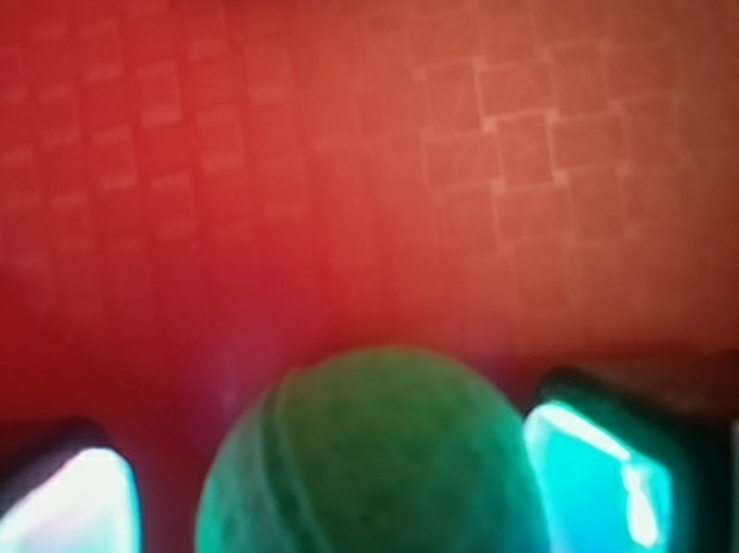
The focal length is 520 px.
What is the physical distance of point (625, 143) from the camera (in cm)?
7.1

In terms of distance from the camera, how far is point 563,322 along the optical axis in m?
0.073

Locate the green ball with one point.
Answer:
[378, 503]

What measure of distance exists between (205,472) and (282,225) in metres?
0.039

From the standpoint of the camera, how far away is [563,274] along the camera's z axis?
7.2 centimetres

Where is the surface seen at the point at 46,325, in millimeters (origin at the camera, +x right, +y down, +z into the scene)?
(-50, 8, 75)

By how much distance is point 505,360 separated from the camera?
0.074 meters

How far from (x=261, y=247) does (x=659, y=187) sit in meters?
0.055

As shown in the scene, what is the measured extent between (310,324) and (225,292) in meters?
0.013

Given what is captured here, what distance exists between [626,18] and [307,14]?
44 mm

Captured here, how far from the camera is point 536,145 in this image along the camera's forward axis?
0.072m

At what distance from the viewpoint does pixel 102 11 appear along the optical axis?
7.2 centimetres

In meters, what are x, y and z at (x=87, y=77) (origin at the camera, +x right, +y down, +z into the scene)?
(-0.042, -0.030, 0.073)

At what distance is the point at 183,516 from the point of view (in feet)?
0.251

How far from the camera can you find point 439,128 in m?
0.072
